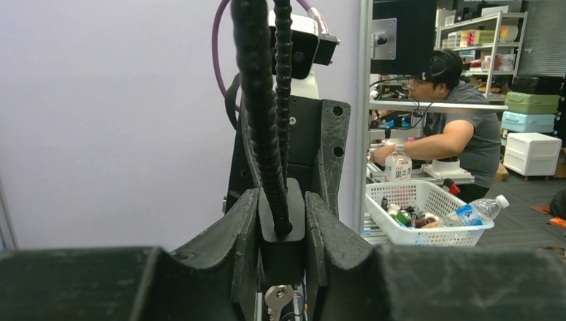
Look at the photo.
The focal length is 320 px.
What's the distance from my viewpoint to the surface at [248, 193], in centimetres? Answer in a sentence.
Seen from the camera, the surface at [248, 193] lies at a depth of 13.7cm.

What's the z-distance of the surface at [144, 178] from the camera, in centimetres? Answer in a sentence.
The camera sees the surface at [144, 178] at a depth of 88.6cm.

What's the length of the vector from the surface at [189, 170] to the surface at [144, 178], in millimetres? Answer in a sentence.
The distance of the surface at [189, 170] from the surface at [144, 178] is about 128mm.

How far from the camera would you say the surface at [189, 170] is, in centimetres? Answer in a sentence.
The range from the camera to the surface at [189, 170] is 88.4cm.

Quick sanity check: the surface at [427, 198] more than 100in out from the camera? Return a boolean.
False

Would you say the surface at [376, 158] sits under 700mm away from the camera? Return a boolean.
False

